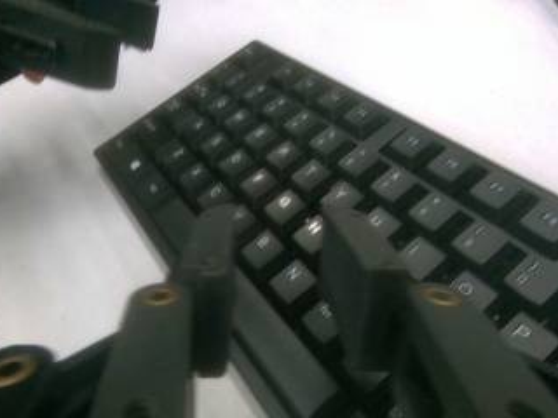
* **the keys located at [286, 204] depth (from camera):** 162mm
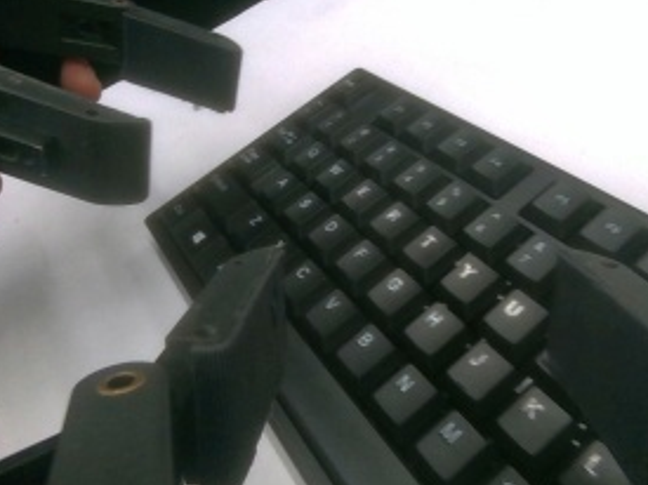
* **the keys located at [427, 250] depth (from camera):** 166mm
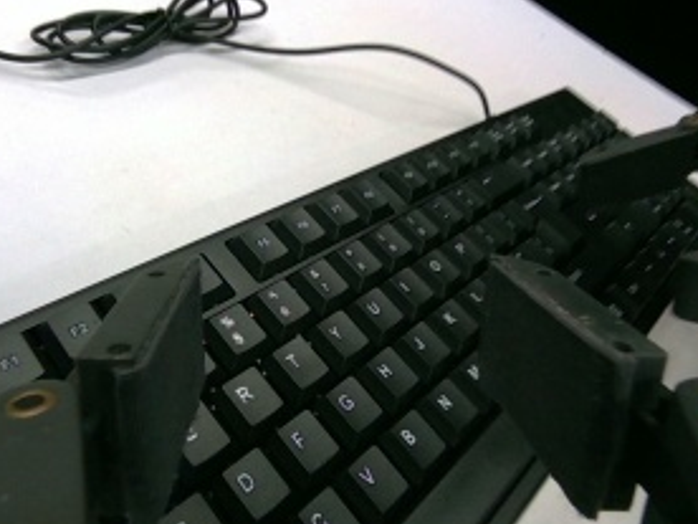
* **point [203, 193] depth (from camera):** 224mm
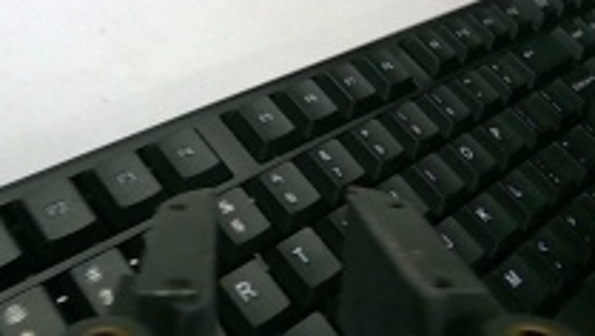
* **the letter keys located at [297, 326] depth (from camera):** 144mm
